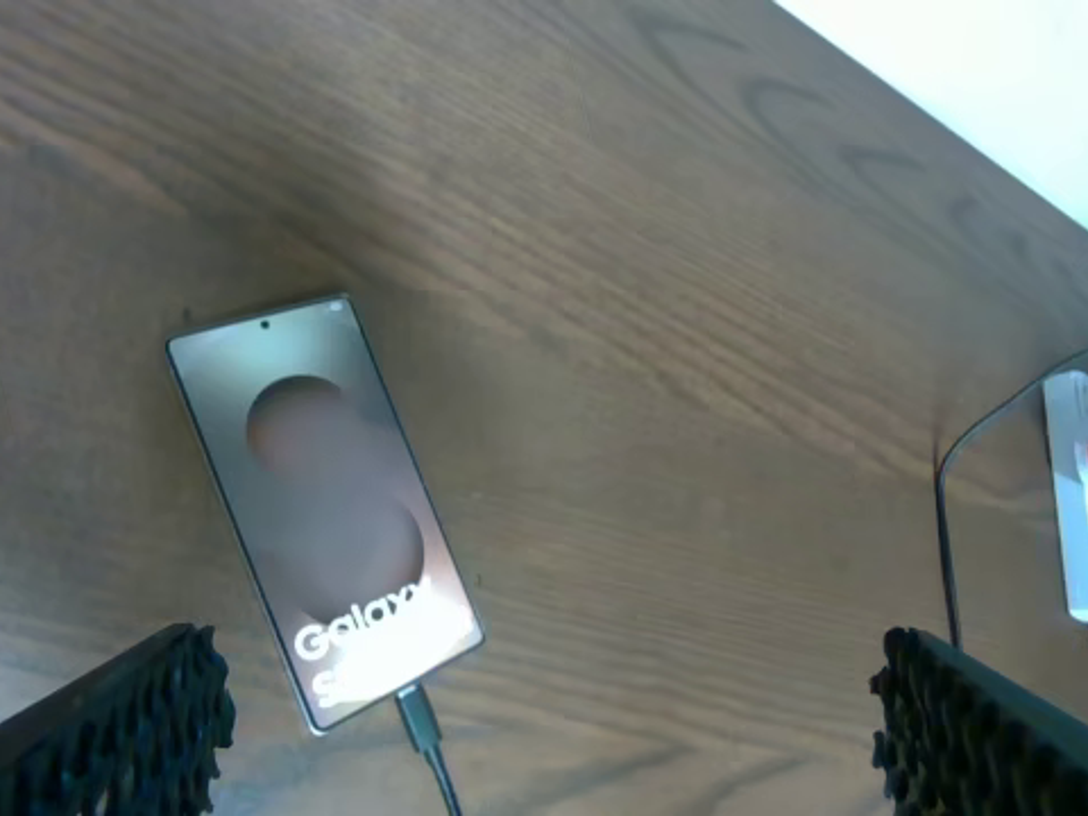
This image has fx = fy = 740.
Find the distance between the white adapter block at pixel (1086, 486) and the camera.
58.5 cm
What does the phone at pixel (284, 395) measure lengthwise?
16.0 cm
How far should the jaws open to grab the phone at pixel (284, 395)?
7.4 cm
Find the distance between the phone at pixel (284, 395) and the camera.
29.3 cm
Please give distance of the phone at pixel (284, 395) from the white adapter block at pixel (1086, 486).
60.7 cm
